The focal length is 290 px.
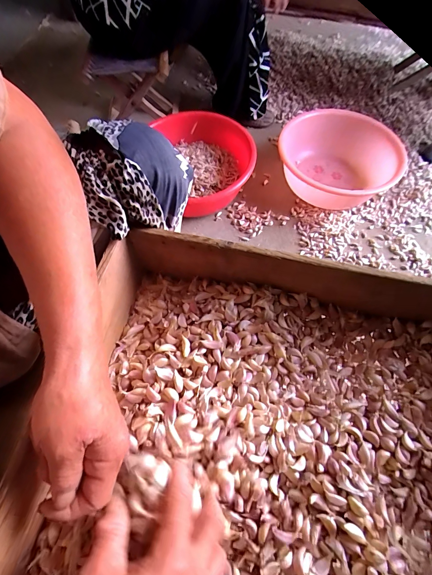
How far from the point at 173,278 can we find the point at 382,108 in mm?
1153

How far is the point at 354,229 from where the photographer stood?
880 millimetres

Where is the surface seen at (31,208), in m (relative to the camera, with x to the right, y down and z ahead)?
(-0.158, -0.067, 0.252)

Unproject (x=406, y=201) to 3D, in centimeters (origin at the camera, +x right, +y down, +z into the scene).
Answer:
(59.3, -26.7, 91.5)

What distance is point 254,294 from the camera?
378 millimetres

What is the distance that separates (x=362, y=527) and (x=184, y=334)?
266 millimetres

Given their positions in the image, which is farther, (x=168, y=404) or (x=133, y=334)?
(x=133, y=334)

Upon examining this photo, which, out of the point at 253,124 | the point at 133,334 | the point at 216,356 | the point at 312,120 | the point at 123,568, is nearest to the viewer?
the point at 123,568

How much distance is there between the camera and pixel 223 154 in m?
0.99

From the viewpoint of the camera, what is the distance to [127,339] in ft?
1.27

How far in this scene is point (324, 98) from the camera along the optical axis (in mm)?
1128

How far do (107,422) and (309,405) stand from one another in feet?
0.76

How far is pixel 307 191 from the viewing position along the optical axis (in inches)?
34.14

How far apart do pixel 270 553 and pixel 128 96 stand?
1.24m

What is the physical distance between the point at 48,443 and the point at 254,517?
213 mm

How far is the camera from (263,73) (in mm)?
984

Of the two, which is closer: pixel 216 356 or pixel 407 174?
pixel 216 356

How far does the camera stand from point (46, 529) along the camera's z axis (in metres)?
0.29

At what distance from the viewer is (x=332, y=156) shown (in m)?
1.01

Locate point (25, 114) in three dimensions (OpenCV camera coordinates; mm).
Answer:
(-174, -158, 268)

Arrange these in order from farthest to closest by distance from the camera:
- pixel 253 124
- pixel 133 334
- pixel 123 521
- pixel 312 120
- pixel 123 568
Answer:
pixel 253 124 > pixel 312 120 > pixel 133 334 > pixel 123 521 > pixel 123 568

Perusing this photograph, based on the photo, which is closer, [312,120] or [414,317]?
[414,317]

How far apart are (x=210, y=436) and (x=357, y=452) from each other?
0.16 meters
